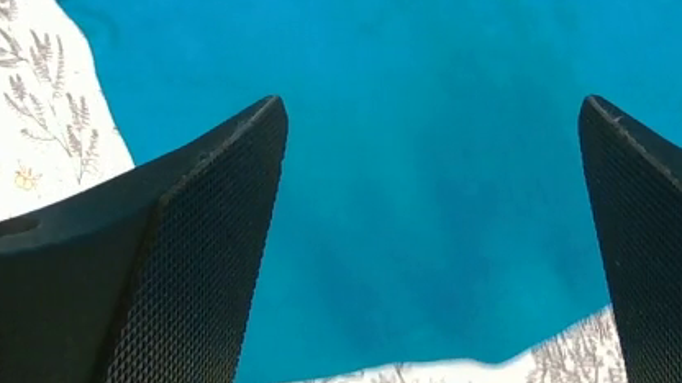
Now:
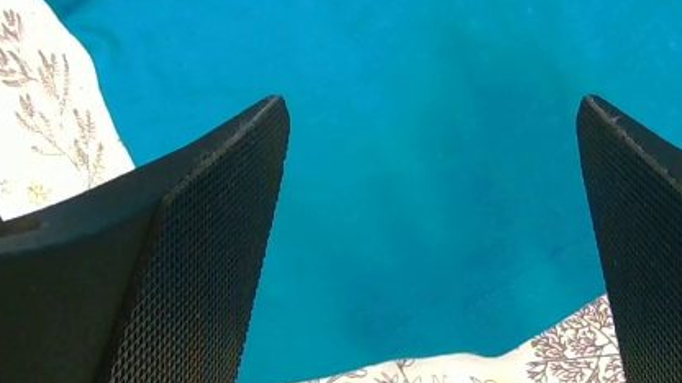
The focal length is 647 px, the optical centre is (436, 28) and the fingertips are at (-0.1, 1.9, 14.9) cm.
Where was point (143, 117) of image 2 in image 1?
[140, 104]
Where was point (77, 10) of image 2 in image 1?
out of view
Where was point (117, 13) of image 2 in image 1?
out of view
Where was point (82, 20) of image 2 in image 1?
[81, 2]
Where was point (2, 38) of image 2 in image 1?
out of view
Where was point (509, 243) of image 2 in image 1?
[510, 250]
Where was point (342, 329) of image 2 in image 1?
[339, 330]
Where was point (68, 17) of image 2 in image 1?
out of view
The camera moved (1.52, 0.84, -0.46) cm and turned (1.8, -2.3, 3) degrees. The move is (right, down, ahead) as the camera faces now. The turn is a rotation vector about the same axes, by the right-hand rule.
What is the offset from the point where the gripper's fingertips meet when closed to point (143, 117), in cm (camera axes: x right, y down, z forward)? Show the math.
Same point in image 1: (140, 104)
Lens distortion: small
With the camera's turn undone = (140, 104) rotated by (-1.8, 2.3, -3) degrees = (174, 138)
Parallax in x = 174 − 143 = 31 px
Pixels from centre = 174 − 436 = -262 px
Depth = (focal length × move right − pixels from centre × move ahead) / parallax = (647 × 1.52 − (-262) × (-0.46)) / 31 = (983.44 − 120.52) / 31 = 862.92 / 31 = 27.8 cm
Right of the camera = (x − centre x) × depth / focal length = (143 − 436) × 27.8 / 647 = -12.6 cm
Down from the camera = (y − centre y) × depth / focal length = (117 − 28) × 27.8 / 647 = 3.8 cm
Offset = (right, down, depth) − fingertips = (-12.6, 3.8, 27.8) − (-0.1, 1.9, 14.9) = (-12.5, 1.9, 12.9) cm
Between the fingers? no
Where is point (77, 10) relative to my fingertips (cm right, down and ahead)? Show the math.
Same point in image 1: out of view, so can't triangulate
Estimated depth ≈ 27.1 cm
Right of the camera ≈ -15.2 cm
Down from the camera ≈ -0.8 cm
Offset = (right, down, depth) − fingertips = (-15.2, -0.8, 27.1) − (-0.1, 1.9, 14.9) = (-15.1, -2.7, 12.2) cm
Between the fingers? no
